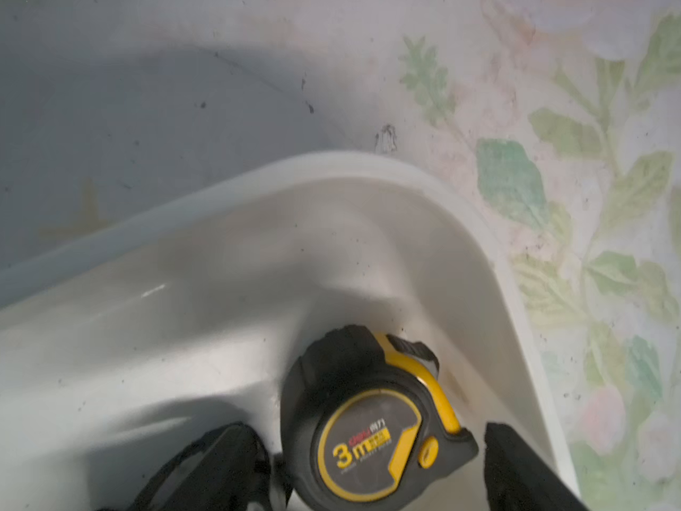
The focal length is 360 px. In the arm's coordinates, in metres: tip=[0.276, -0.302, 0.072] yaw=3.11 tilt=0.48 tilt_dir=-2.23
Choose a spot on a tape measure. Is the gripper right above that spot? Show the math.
Tape measure: at (373, 437)
Where the gripper would land: (347, 389)
Error right in the image ~ 0.009 m
Error up in the image ~ -0.016 m
Image right, in the arm's axes = (cos(yaw), sin(yaw)) = (cos(3.11), sin(3.11)) = (-1.000, 0.032)
Image up, in the arm's axes = (-sin(yaw), cos(yaw)) = (-0.032, -1.000)
Move = error right * image right + error up * image up = 0.009 * (-1.000, 0.032) + (-0.016) * (-0.032, -1.000) = (-0.008, 0.016) m
Target = tip + move = (0.276, -0.302) + (-0.008, 0.016) = (0.268, -0.286) m
Length of the move = sqrt((-0.008)**2 + 0.016**2) = 0.018 m
Lined up (within 0.02 m)? 0.018 < 0.02, so yes
